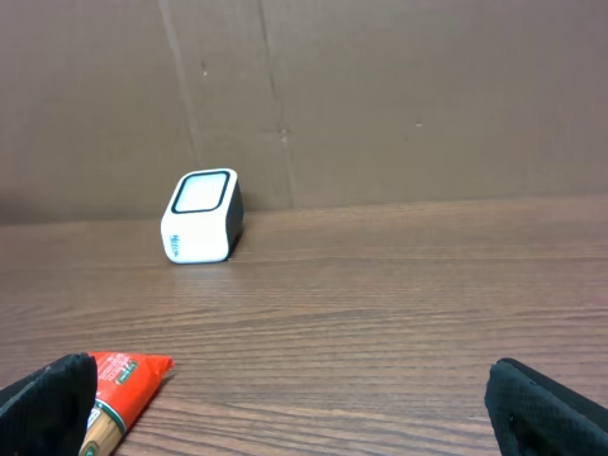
Looking through the camera, the scanner at (202, 217) is about 516 millimetres away.
The surface at (584, 360) is at a depth of 314 millimetres.
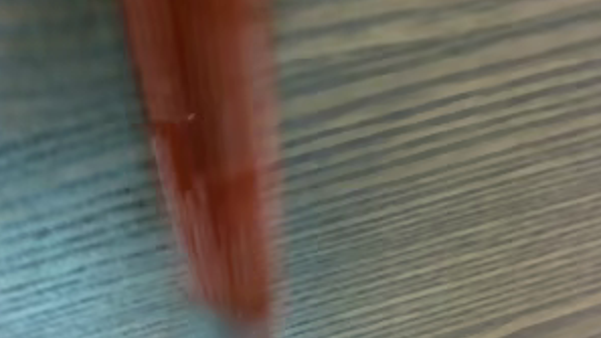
Looking through the camera, the packet at (203, 104) is about 139 millimetres away.
The surface at (239, 300) is at a depth of 168 millimetres.
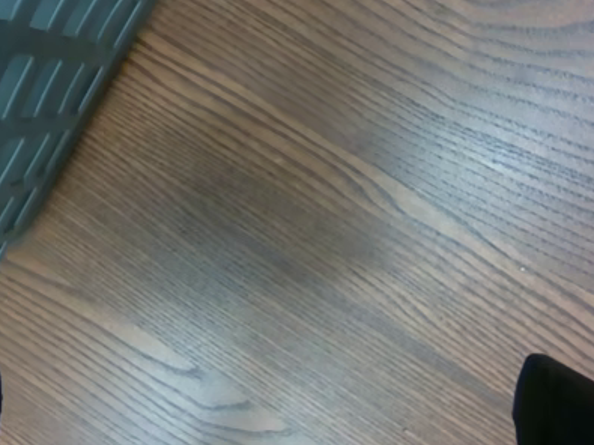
Looking through the camera, the surface at (38, 379) is about 318 millimetres away.
The surface at (378, 376) is at a depth of 298 millimetres.
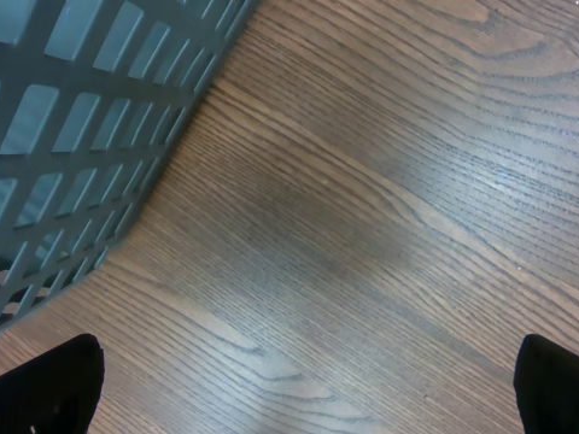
Looking through the camera, the basket at (37, 145) is about 156 millimetres away.
The surface at (410, 210) is at a depth of 269 millimetres.
